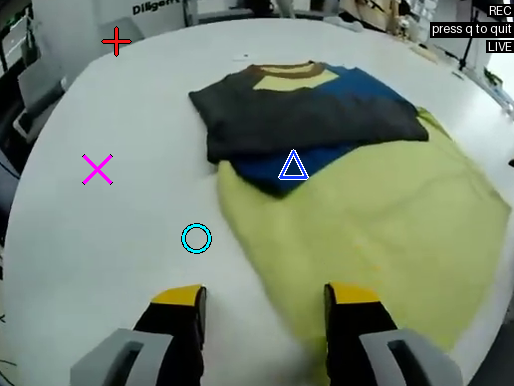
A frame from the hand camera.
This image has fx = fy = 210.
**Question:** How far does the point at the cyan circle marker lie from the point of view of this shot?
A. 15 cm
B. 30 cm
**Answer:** A.

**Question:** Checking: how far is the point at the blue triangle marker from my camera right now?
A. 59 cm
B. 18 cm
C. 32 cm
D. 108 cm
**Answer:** B.

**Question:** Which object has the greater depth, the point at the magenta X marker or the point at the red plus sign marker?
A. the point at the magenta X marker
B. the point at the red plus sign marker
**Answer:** B.

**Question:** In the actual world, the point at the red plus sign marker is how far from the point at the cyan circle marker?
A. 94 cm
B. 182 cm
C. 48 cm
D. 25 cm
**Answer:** B.

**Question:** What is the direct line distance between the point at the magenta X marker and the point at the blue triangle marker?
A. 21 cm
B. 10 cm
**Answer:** A.

